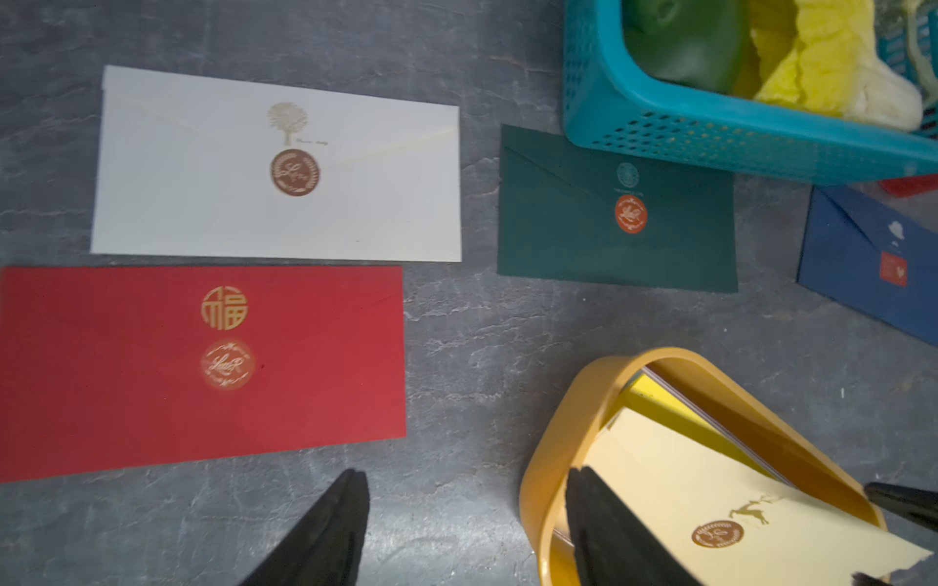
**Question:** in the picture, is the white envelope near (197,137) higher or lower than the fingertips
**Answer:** higher

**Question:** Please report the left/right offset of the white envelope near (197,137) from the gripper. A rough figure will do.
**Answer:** 7 inches to the left

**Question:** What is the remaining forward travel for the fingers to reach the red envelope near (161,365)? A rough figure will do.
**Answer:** 4 inches

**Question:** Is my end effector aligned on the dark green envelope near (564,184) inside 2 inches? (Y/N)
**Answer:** N

